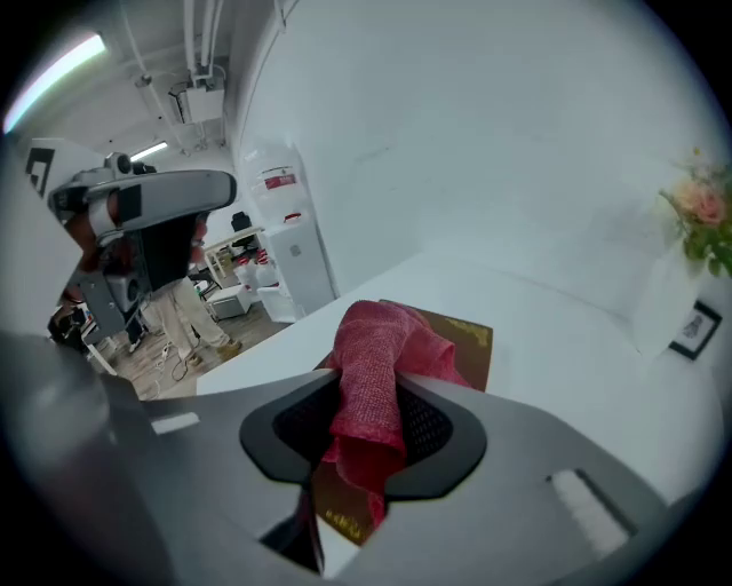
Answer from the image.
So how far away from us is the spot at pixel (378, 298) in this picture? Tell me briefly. About 0.330m from the camera.
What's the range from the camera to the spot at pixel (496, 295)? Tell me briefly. Looks like 0.276m.
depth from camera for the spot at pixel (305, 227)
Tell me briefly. Roughly 0.917m.
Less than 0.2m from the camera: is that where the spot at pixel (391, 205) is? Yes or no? No.
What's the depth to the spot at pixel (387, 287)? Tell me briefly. About 0.357m from the camera.
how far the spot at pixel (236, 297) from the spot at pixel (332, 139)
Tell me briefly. Around 1.765m.
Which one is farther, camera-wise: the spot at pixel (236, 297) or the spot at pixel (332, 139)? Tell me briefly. That's the spot at pixel (236, 297).
